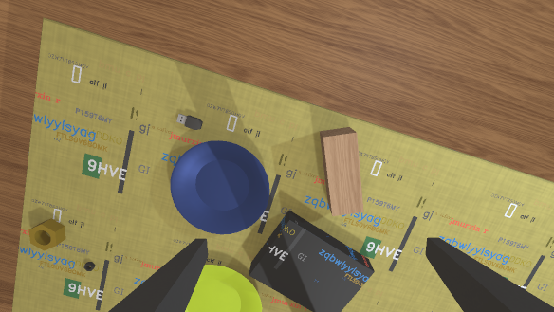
Input: Looking at this photo, what's the depth of the box at (310, 266)? A rough figure will do.
Output: Depth: 44 cm.
Input: What's the distance to the nut at (88, 267) from the camera position? A rough figure will do.
Output: The camera is 49 cm from the nut at (88, 267).
Input: Estimate how far from the lens the plug at (190, 121) is. A rough figure will do.
Output: I'd say 42 cm.
Input: Report the depth value at the block at (341, 171). A rough figure will do.
Output: About 39 cm from the camera.
Input: farther from camera: pixel (398, 4) or the plate at (219, 187)?
Output: Probably pixel (398, 4).
Input: How far into the scene is pixel (236, 234), counting from the camera? A rough figure will do.
Output: Its depth is about 47 cm.
